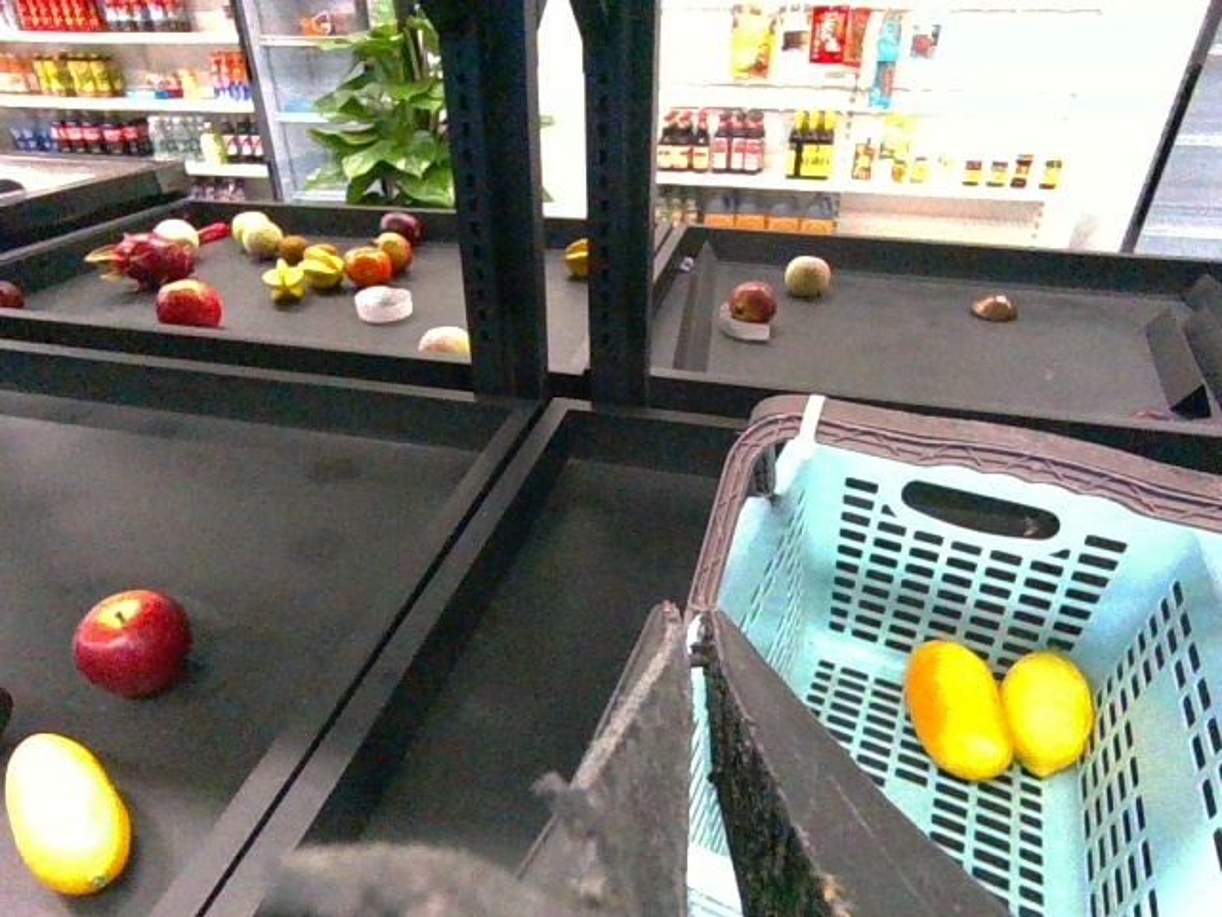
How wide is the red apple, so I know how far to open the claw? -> About 8.3 cm across.
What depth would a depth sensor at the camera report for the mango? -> I'd estimate 53.7 cm.
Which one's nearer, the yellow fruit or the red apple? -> Going with the yellow fruit.
